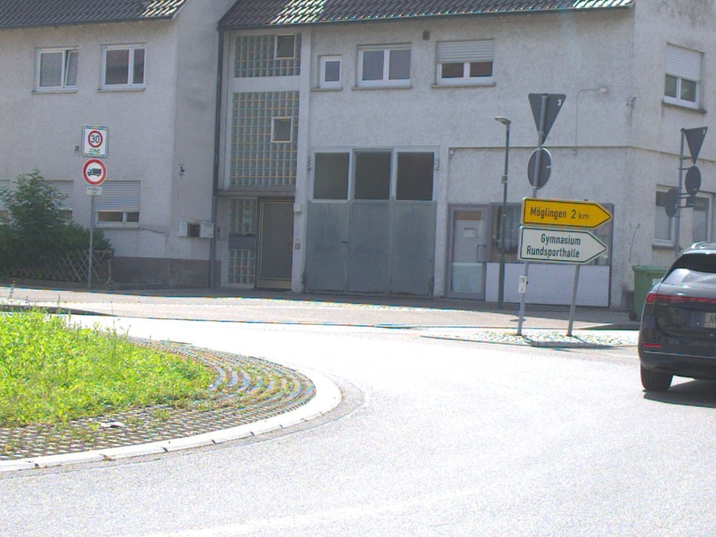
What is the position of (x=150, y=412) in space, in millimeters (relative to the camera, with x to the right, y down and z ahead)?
(-1393, 957, 12959)

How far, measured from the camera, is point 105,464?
1084 centimetres

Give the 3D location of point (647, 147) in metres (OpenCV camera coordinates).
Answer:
(5.96, -2.47, 40.16)

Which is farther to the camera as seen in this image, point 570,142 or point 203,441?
point 570,142

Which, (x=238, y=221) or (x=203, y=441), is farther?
(x=238, y=221)

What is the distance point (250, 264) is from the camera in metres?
46.0

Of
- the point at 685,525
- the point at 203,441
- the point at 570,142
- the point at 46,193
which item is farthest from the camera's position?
the point at 46,193

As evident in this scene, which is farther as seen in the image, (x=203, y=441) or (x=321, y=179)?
(x=321, y=179)

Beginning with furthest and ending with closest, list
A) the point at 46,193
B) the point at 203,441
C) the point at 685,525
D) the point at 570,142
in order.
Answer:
the point at 46,193, the point at 570,142, the point at 203,441, the point at 685,525

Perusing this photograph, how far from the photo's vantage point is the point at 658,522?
1011 centimetres

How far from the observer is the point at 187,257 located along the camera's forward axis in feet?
146

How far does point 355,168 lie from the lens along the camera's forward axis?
150 ft

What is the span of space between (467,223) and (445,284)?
4.65 feet

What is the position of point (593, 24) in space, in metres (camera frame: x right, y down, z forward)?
(4.94, -5.09, 40.82)

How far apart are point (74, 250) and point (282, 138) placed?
18.2 feet

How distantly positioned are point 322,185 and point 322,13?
154 inches

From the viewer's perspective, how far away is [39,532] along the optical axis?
8923mm

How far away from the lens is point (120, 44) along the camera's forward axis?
150 feet

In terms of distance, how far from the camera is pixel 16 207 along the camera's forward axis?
156 feet

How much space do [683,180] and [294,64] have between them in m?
9.60

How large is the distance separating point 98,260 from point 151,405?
100 ft

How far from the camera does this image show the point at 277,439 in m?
12.3

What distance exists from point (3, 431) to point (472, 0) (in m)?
31.7
